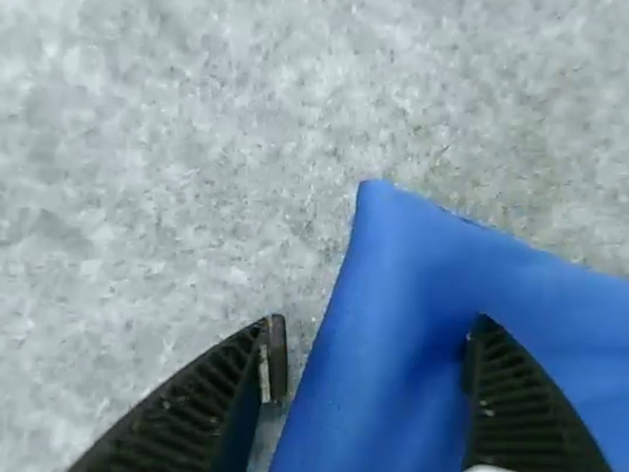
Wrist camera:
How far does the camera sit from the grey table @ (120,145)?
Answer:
Roughly 126 mm.
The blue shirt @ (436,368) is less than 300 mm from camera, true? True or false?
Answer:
true
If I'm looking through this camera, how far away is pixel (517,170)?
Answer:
Pixel (517,170) sits about 154 mm away.
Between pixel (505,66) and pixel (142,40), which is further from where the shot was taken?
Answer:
That would be pixel (505,66).
